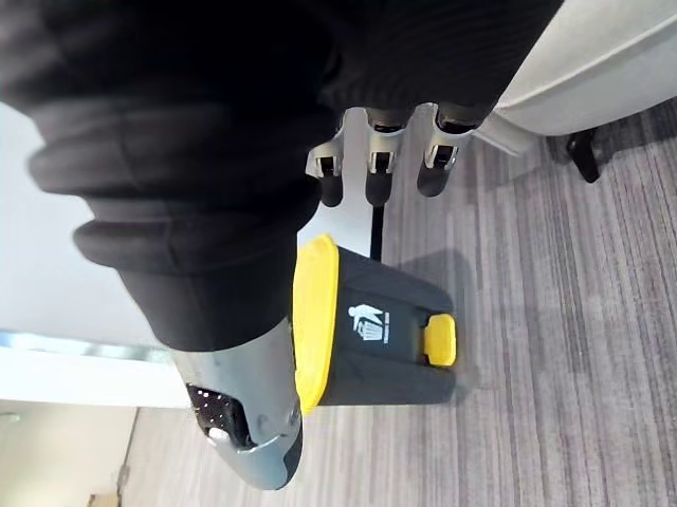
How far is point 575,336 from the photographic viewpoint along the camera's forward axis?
0.596m

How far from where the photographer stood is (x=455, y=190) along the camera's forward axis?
0.898 metres

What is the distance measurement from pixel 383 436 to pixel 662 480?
1.843ft

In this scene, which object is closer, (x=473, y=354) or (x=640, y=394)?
(x=640, y=394)

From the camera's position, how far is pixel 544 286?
0.663 meters

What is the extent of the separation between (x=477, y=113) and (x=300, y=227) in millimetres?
81

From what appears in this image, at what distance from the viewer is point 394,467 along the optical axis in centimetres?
82.2

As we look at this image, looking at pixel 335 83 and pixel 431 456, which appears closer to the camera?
pixel 335 83

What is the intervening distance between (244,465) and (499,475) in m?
0.727

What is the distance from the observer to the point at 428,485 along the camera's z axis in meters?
0.730

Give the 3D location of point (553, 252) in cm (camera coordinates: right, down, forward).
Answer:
(46.6, -2.6, 66.9)

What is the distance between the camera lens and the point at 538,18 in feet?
0.228

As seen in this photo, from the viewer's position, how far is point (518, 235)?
737 millimetres

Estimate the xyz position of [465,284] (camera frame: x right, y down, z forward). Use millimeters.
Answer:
(342, 49, 809)

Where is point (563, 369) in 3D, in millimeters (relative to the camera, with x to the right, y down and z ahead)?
(433, 194, 596)

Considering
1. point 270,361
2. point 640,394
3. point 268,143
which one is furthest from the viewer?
point 640,394

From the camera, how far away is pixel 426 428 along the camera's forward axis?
766mm

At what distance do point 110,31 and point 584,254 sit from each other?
2.575ft

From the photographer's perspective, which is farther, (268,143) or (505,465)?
(505,465)

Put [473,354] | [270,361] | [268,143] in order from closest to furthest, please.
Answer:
1. [268,143]
2. [270,361]
3. [473,354]

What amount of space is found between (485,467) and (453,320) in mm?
305

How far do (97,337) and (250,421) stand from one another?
0.760m

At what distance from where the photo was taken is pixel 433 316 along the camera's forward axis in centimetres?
78.2
